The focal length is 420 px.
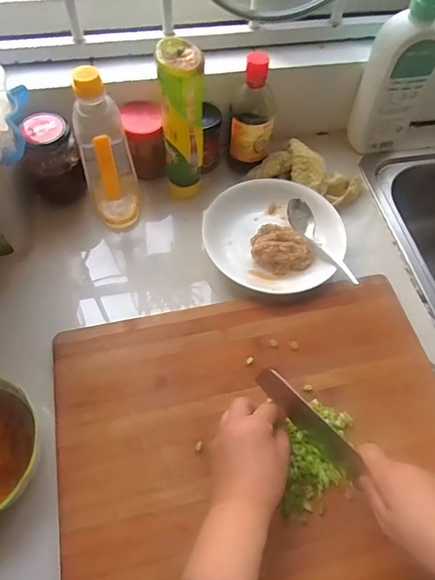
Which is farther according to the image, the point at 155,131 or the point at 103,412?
the point at 155,131

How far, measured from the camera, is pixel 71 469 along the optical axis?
447 millimetres

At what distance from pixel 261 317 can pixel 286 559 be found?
10.70 inches

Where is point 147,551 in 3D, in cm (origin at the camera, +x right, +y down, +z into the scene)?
(-7.0, 26.0, 41.9)

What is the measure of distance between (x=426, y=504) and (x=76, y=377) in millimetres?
380

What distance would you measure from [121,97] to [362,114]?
15.24 inches

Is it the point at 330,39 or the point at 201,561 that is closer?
the point at 201,561

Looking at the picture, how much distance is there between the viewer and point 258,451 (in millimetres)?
390

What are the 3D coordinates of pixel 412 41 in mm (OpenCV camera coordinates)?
(273, -347, 589)

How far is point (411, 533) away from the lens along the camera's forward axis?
0.334 meters

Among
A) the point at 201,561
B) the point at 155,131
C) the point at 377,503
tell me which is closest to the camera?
the point at 201,561

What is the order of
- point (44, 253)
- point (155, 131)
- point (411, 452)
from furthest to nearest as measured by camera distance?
point (44, 253) > point (155, 131) > point (411, 452)

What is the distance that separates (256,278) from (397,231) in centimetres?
24.8

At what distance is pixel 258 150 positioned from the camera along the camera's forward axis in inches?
26.10

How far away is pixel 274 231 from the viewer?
0.614 metres

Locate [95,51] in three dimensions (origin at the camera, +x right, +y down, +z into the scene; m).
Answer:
(-0.181, -0.354, 0.624)

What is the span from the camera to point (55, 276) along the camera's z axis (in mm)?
756

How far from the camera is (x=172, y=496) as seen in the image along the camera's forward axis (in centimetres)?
44.7

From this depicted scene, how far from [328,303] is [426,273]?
169 mm

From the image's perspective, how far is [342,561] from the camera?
1.382 feet

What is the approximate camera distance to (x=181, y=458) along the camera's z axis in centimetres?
46.5

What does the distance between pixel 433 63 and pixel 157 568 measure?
28.89 inches

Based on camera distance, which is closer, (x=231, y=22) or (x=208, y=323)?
(x=208, y=323)
